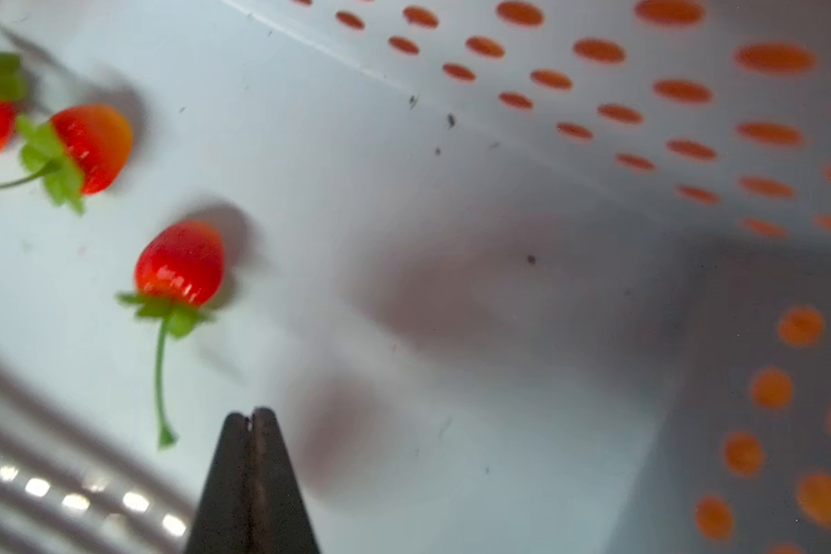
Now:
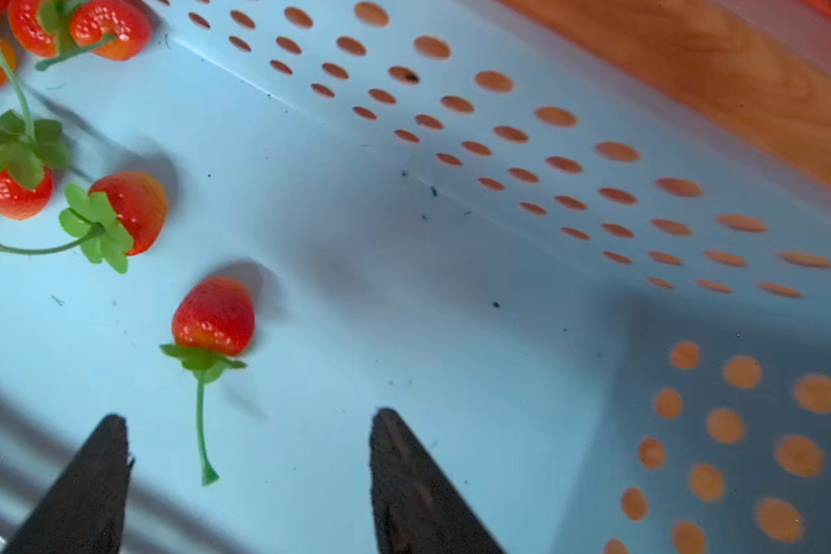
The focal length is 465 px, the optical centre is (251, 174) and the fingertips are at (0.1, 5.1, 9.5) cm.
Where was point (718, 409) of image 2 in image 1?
out of view
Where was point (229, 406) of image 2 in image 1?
[202, 364]
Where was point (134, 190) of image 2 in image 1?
[89, 122]
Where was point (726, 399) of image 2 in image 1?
out of view
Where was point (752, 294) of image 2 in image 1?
out of view
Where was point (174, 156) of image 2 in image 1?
[142, 89]
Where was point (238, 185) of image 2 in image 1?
[215, 121]
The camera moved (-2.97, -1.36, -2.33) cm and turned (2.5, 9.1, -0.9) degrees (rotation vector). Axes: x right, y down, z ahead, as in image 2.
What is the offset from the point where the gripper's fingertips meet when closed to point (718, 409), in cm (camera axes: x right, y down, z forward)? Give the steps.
In image 1: out of view, so can't triangulate
Depth by eye: about 12.7 cm
Right of the camera: about 12.8 cm
Down from the camera: about 6.0 cm
Offset = (right, down, depth) - fingertips = (12.8, 6.0, 12.7) - (0.1, 5.1, 9.5) = (12.7, 0.9, 3.2) cm
Between the fingers? no
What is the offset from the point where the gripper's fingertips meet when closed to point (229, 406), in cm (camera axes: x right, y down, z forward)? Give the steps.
In image 1: (202, 364)
Lens distortion: small
With the camera's turn undone = (202, 364) rotated by (-2.5, -9.1, 0.9) degrees = (120, 393)
Parallax in x = 120 - 229 = -109 px
Pixels from centre = 120 - 251 = -131 px
Depth = (focal length * move right - pixels from centre * move ahead) / parallax = (465 * (-2.97) - (-131) * (-2.33)) / (-109) = (-1381.05 - 305.23) / (-109) = -1686.28 / (-109) = 15.5 cm
Right of the camera: about -0.7 cm
Down from the camera: about 7.2 cm
Offset = (right, down, depth) - fingertips = (-0.7, 7.2, 15.5) - (0.1, 5.1, 9.5) = (-0.8, 2.1, 6.0) cm
Between the fingers? no
